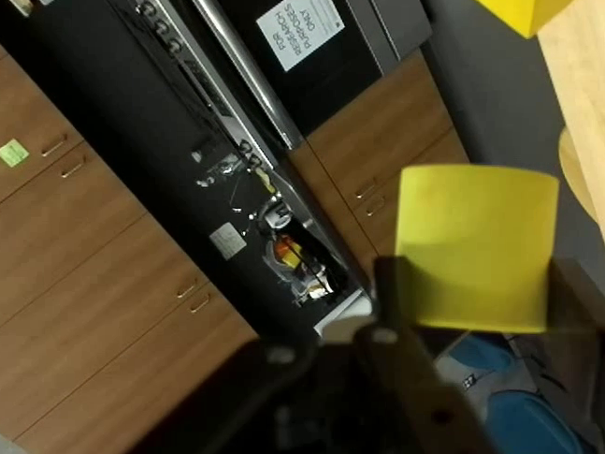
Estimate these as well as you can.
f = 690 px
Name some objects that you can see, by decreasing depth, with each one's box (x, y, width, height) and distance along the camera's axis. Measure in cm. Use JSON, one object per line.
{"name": "wooden cabinet", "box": [356, 129, 112, 127], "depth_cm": 307.5}
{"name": "white paper sign", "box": [209, 223, 37, 36], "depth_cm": 306.1}
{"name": "wooden cabinet", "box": [308, 51, 144, 168], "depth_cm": 291.9}

